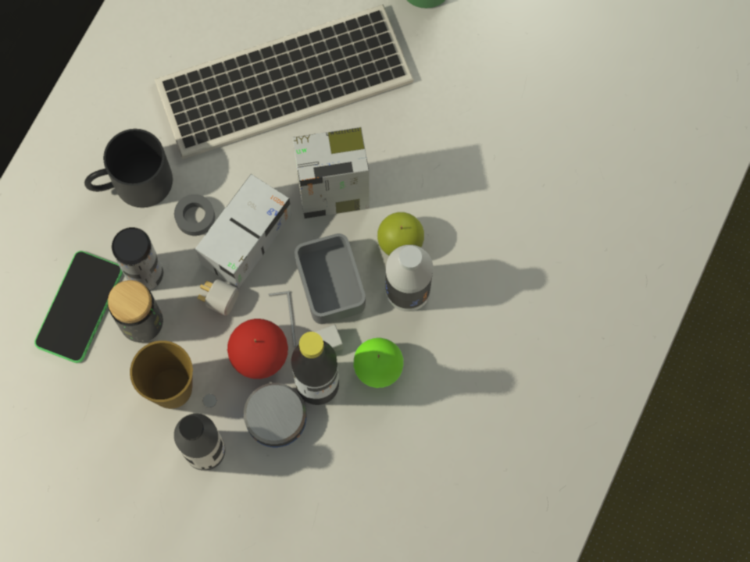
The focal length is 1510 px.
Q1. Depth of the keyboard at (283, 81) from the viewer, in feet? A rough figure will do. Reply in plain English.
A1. The range from the camera to the keyboard at (283, 81) is 7 feet.

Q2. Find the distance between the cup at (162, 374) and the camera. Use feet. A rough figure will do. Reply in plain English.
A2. The estimated depth of the cup at (162, 374) from the camera is 7 feet.

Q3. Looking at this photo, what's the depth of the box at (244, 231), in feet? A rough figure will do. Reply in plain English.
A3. The box at (244, 231) has a depth from the camera of 7 feet.

